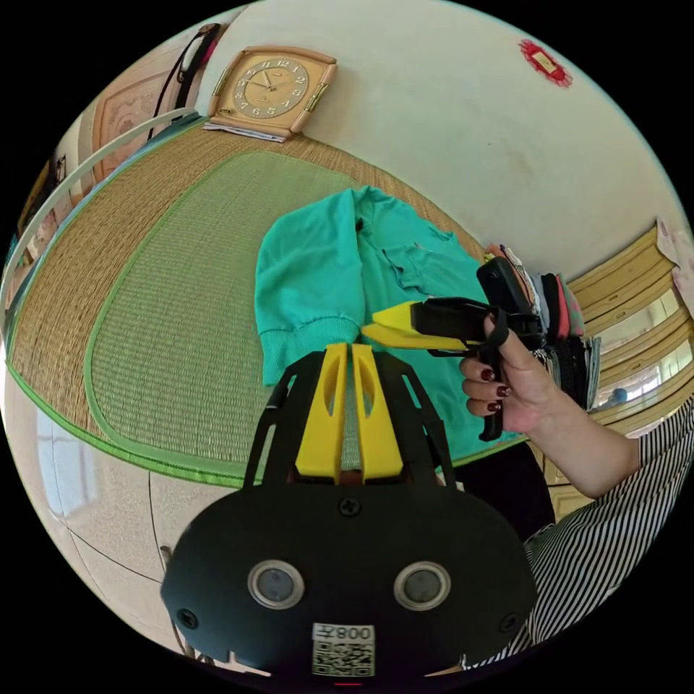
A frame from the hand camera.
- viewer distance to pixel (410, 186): 72 centimeters
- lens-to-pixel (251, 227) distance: 30 centimeters
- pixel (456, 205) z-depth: 77 centimeters
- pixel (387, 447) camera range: 7 centimeters
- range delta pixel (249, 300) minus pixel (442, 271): -26 centimeters
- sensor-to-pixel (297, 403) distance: 8 centimeters
